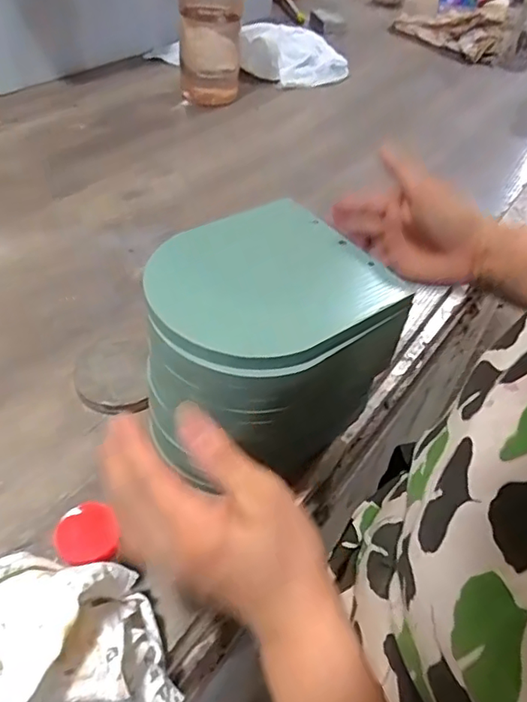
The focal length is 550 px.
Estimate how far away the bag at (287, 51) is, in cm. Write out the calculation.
Edges: (240, 51), (347, 63)
Real size ≈ 21.9 cm
Size in the image = √((347 - 240)² + (63 - 51)²) = 108 px
Depth = focal length · real size / size in the image = 550 · 21.9 / 108 = 111.5 cm
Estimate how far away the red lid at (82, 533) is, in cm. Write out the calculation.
Edges: (53, 533), (119, 533)
Real size ≈ 4.4 cm
Size in the image = 119 - 53 = 66 px
Depth = focal length · real size / size in the image = 550 · 4.4 / 66 = 36.7 cm
